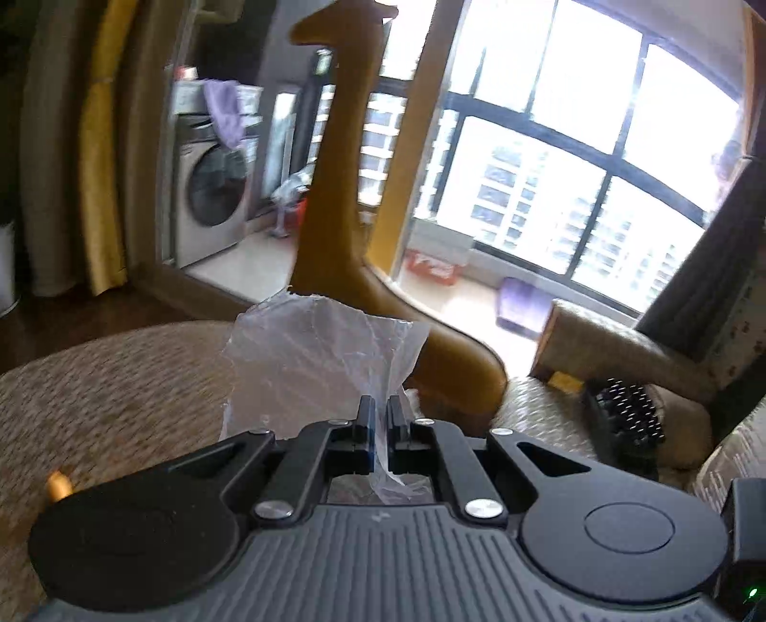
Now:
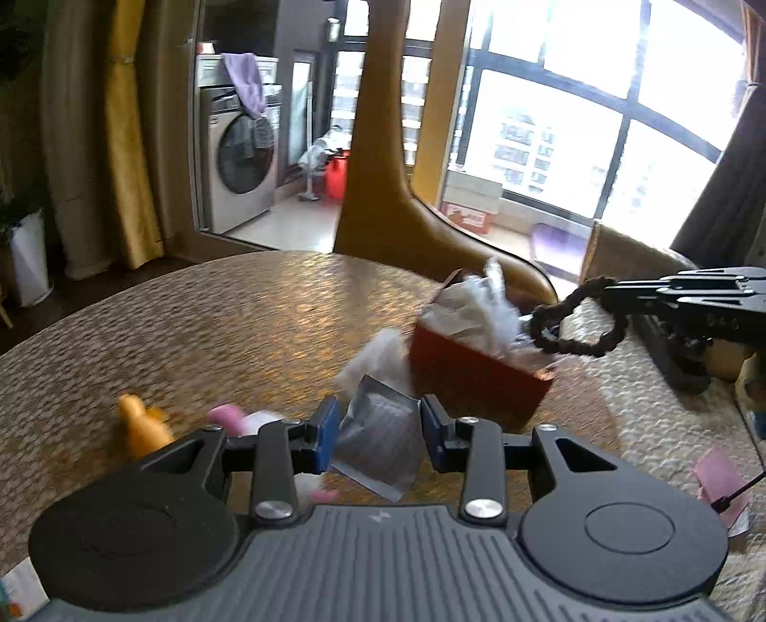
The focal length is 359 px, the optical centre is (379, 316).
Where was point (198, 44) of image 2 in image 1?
[179, 69]
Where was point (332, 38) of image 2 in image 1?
[319, 71]
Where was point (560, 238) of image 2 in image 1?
[528, 293]
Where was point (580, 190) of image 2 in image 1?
[553, 246]
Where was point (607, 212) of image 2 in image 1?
[579, 271]
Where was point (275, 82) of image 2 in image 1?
[257, 112]
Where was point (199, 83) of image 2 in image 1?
[176, 109]
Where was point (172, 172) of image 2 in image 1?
[140, 201]
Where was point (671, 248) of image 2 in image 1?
[639, 325]
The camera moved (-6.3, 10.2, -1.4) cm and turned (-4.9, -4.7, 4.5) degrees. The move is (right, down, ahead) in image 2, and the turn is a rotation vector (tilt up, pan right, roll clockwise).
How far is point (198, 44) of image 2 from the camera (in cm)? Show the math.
In image 1: (179, 69)
Lens distortion: too large to triangulate
Depth by eye ≈ 100.0 cm
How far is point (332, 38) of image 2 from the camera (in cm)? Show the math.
In image 1: (319, 71)
Lens distortion: too large to triangulate
Depth by eye ≈ 202.1 cm
